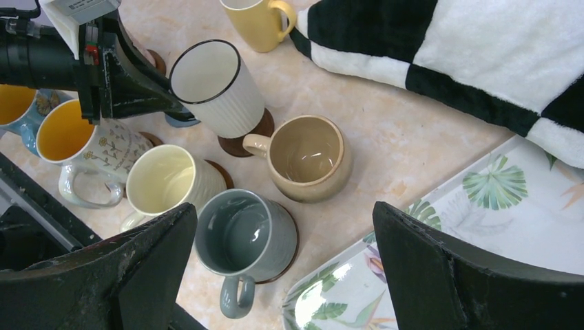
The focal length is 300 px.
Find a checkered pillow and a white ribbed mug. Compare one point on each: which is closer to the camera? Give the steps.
Checkered pillow: at (487, 55), depth ~ 29.7 cm
White ribbed mug: at (173, 179), depth ~ 42.6 cm
Comparison: 29.7 < 42.6
Closer: checkered pillow
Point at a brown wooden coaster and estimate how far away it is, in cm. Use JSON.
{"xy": [230, 147], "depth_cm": 44.7}
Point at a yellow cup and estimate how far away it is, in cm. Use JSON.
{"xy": [254, 15], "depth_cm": 41.6}
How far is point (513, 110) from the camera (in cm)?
31.4
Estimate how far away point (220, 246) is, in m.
0.372
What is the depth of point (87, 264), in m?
0.073
